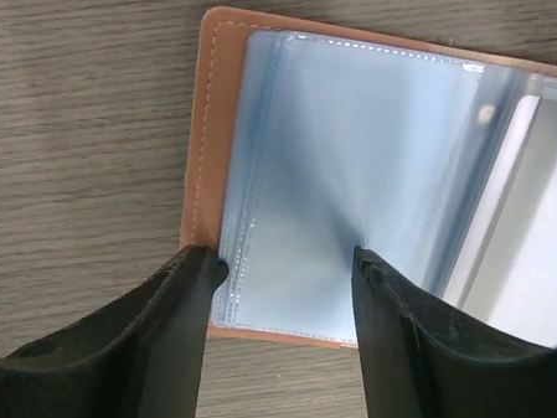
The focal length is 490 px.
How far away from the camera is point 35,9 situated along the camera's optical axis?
123mm

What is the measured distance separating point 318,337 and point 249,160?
6.8cm

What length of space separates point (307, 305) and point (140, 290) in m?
0.07

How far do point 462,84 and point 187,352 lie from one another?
0.332 feet

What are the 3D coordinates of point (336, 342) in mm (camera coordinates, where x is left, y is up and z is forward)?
(-20, -46, 168)

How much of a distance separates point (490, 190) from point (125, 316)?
111 millimetres

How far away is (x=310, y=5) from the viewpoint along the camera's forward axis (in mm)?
126

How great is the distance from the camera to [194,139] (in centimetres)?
13.8

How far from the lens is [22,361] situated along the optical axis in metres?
0.07

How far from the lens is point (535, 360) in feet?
0.14

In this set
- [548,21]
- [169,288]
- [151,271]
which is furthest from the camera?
[151,271]

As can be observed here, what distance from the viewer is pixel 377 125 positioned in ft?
0.45

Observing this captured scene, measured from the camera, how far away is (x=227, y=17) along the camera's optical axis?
0.408 feet

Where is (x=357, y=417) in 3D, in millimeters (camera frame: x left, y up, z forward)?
(-31, -80, 187)

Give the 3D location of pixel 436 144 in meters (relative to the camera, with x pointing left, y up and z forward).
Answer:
(-0.046, 0.019, 0.140)

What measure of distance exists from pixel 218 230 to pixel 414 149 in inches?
2.48

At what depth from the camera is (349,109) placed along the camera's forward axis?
0.440ft

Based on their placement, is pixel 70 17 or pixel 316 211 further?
pixel 316 211

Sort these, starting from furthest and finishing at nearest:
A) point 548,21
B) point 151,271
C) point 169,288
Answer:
point 151,271 → point 548,21 → point 169,288

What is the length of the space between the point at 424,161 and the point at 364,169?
0.02 meters

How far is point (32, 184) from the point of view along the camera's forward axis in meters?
0.14

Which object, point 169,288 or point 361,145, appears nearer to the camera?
point 169,288
